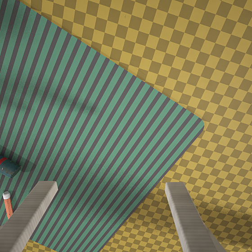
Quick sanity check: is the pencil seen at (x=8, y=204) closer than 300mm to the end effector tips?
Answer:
yes
